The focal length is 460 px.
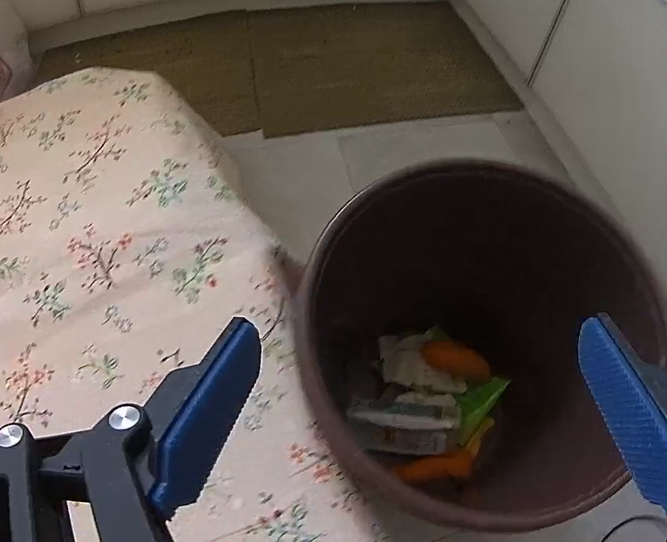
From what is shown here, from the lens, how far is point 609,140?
0.533 meters

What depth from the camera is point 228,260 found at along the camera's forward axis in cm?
31.7

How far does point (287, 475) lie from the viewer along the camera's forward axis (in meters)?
0.251

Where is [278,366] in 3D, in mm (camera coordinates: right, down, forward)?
(-36, 60, 283)

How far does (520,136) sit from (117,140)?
66.9 centimetres

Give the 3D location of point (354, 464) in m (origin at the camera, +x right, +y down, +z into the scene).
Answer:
(0.007, 0.105, 0.231)

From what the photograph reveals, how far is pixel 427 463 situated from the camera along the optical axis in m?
0.468

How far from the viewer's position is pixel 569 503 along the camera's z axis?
0.217m

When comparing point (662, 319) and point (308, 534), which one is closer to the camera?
point (308, 534)

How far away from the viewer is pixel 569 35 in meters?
0.548

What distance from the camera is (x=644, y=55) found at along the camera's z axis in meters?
0.423

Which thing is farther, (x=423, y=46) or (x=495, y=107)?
(x=423, y=46)

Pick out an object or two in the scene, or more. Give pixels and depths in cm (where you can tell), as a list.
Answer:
- woven mat (356, 69): 80.5 cm
- dark brown round bin (573, 203): 31.6 cm
- orange peel (457, 358): 50.9 cm
- flower-cloth table (23, 247)

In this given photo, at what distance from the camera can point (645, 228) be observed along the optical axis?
1.667ft

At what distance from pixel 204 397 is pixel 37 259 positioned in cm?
30.1

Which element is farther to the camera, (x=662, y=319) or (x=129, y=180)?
(x=129, y=180)

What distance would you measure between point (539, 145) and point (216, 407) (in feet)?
2.628

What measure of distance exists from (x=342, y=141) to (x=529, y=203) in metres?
0.436
